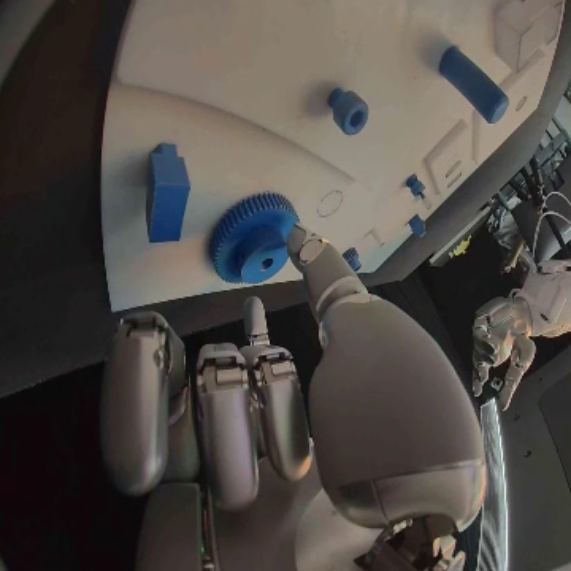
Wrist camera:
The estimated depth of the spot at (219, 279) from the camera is 16.5 centimeters.
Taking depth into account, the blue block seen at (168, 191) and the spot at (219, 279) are 10.4 centimeters apart.
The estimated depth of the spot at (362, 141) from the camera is 10.8 centimeters.
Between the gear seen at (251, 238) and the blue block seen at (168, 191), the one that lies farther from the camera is the gear.
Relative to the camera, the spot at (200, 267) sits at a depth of 14.3 centimeters.
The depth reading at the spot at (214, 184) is 10.2 centimeters.
